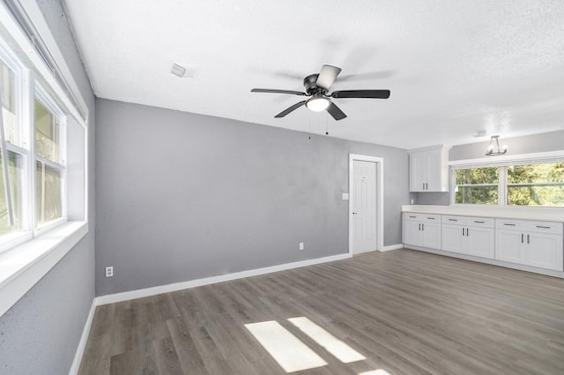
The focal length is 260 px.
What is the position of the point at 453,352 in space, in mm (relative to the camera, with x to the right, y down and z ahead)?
(1411, 1357, 2031)

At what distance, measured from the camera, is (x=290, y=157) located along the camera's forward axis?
458 cm

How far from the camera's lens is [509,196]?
5021 millimetres

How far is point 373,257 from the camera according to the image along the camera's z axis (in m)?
5.23

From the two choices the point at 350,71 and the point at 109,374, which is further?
the point at 350,71

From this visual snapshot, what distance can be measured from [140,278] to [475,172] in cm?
663

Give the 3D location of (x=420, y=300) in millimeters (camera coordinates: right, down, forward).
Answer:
(1707, 1388, 3068)

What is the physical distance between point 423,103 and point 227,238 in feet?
10.7

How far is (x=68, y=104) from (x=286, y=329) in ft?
8.50

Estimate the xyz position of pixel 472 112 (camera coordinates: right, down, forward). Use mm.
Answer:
(2628, -1023, 3512)

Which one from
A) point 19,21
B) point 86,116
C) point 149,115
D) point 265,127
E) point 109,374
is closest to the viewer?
point 19,21

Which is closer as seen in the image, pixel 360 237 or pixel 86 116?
pixel 86 116

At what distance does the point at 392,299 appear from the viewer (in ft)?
10.2

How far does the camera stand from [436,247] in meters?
5.50

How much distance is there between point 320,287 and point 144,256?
237 centimetres

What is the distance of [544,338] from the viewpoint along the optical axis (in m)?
2.19

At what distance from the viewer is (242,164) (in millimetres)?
4062

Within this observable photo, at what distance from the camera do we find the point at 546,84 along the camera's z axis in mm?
2585

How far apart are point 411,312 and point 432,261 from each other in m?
2.64

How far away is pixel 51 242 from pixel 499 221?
20.1 ft

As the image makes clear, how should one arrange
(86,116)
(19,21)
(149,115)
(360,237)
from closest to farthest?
1. (19,21)
2. (86,116)
3. (149,115)
4. (360,237)

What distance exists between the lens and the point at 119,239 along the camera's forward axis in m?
3.17

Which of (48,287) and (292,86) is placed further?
(292,86)
